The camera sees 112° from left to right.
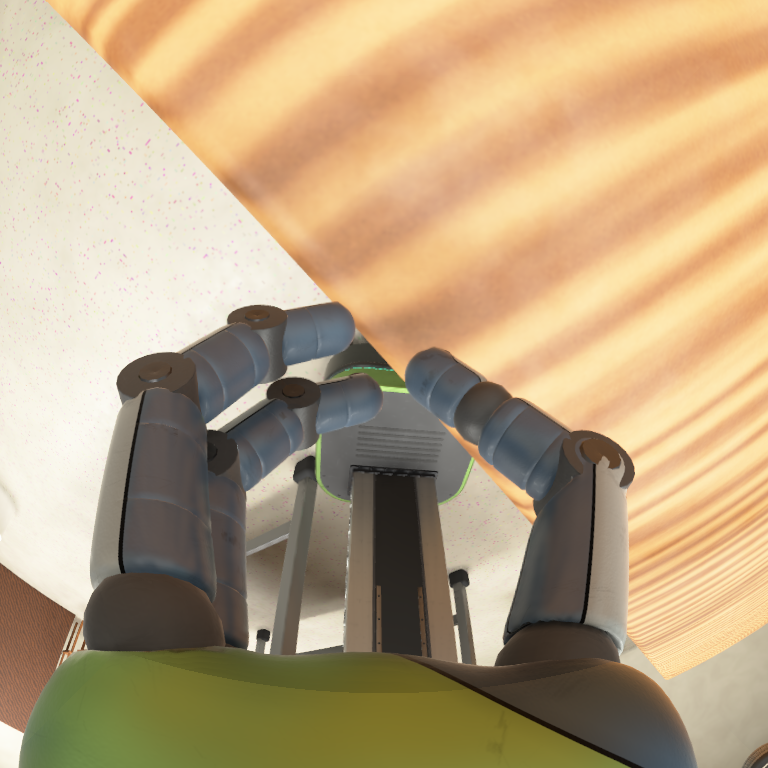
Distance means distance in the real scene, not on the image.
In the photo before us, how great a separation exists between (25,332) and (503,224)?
183.3 centimetres

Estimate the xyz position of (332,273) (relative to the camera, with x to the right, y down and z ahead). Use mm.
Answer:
(-21, -45, 154)

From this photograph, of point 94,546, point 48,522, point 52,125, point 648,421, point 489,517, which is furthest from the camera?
point 48,522

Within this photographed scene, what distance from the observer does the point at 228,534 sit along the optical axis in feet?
0.233

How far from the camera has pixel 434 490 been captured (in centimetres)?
111.7

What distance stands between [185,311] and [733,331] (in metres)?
1.301

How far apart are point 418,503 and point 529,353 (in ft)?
3.158

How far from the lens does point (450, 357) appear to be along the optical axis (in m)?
0.114

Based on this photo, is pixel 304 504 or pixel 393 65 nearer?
pixel 393 65

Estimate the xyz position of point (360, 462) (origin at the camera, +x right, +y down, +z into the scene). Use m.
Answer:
(-0.069, 0.232, 1.147)

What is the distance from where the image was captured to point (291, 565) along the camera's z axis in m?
1.092

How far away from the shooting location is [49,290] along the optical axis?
105.5 cm

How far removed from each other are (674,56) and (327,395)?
0.199m

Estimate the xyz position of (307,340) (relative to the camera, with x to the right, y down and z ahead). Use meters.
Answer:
(-0.020, -0.012, 0.102)

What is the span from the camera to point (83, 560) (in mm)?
2177

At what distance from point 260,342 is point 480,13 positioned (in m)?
0.138

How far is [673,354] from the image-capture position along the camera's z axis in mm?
173

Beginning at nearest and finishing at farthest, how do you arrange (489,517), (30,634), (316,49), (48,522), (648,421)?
(316,49) < (648,421) < (489,517) < (48,522) < (30,634)

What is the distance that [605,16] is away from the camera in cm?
8.7

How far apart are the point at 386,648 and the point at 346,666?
85.9 cm

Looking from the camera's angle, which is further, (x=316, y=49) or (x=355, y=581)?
(x=355, y=581)

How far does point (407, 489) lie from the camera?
110.9cm

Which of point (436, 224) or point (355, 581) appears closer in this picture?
point (436, 224)
